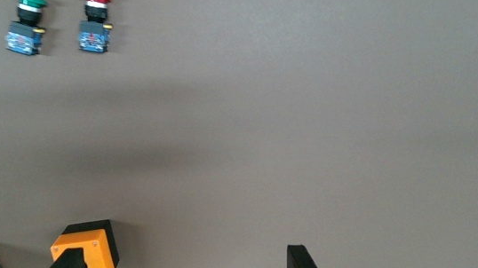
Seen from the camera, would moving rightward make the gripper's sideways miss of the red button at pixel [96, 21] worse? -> yes
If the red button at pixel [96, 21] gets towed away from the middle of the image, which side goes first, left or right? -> left
